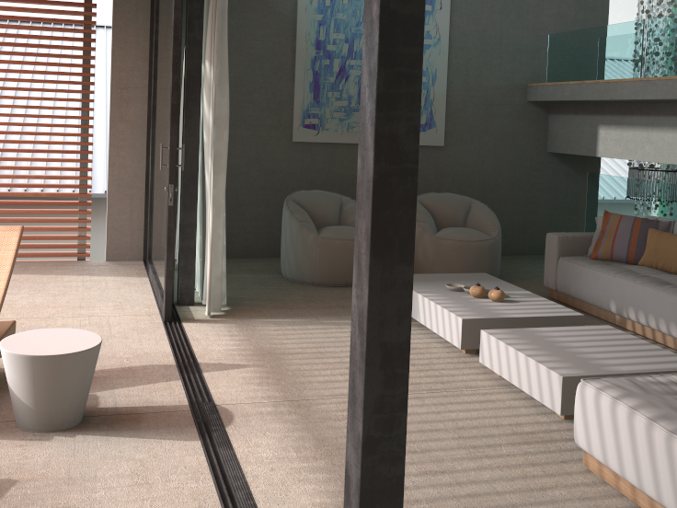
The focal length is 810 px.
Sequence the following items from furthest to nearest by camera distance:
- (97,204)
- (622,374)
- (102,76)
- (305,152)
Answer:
(102,76) → (97,204) → (305,152) → (622,374)

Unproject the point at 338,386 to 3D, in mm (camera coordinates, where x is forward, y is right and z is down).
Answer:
(4696, -4, 737)

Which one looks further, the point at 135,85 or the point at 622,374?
the point at 135,85

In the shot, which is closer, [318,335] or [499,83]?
[318,335]

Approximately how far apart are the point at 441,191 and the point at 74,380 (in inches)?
230

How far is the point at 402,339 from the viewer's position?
83.3 inches

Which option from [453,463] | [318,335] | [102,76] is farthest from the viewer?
[102,76]

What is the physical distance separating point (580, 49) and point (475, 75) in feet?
3.79

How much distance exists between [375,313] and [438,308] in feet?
12.0

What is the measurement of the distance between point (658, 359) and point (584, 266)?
2114mm

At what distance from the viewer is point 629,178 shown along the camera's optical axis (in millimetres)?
8762

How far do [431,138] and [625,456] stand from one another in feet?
19.2

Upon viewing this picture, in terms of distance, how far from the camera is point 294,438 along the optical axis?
3950 mm

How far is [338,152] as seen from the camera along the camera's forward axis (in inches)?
340

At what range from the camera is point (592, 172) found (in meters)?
9.58

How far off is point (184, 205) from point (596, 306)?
131 inches

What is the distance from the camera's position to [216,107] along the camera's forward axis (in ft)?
19.3

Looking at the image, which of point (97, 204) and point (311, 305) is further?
point (97, 204)

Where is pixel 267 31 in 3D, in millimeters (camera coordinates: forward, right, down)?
(8185, -736, -2288)

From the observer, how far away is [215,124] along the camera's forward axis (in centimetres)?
590

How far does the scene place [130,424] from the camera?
407 cm

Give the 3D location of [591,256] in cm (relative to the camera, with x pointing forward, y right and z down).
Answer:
(688, 211, 1)

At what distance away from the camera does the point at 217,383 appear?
4659 mm
